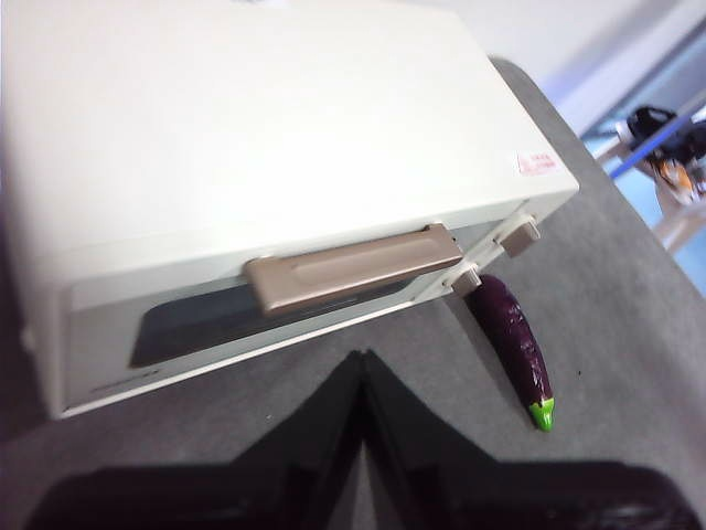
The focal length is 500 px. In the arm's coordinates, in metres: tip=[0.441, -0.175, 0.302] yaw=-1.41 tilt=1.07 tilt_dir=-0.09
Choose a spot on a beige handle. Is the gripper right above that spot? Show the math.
Beige handle: pixel (351, 266)
Spot straight below the gripper: (272, 474)
Gap right in the image ≈ 0.031 m
Gap up in the image ≈ 0.106 m
Image right, in the arm's axes = (cos(yaw), sin(yaw)) = (cos(-1.41), sin(-1.41)) = (0.160, -0.987)
Image up, in the arm's axes = (-sin(yaw), cos(yaw)) = (0.987, 0.160)
Move = gap right · image right + gap up · image up = 0.031 · (0.160, -0.987) + 0.106 · (0.987, 0.160) = (0.110, -0.014) m
Goal = tip + move = (0.441, -0.175) + (0.110, -0.014) = (0.551, -0.189) m
Distance to move = √(0.110² + (-0.014)²) = 0.111 m
Lined up (within 0.02 m)? 0.111 ≥ 0.02, so no
